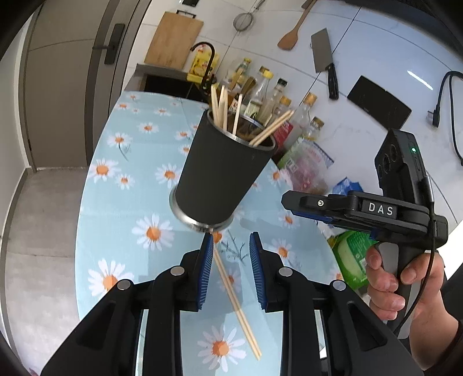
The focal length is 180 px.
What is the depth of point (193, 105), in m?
0.653
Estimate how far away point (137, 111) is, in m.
0.449
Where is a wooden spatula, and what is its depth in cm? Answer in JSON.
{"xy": [286, 44], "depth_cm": 50.5}
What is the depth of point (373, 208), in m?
0.099
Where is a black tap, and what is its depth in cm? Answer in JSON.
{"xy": [213, 50], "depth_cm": 76.4}
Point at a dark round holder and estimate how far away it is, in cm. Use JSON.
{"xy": [220, 169], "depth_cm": 20.9}
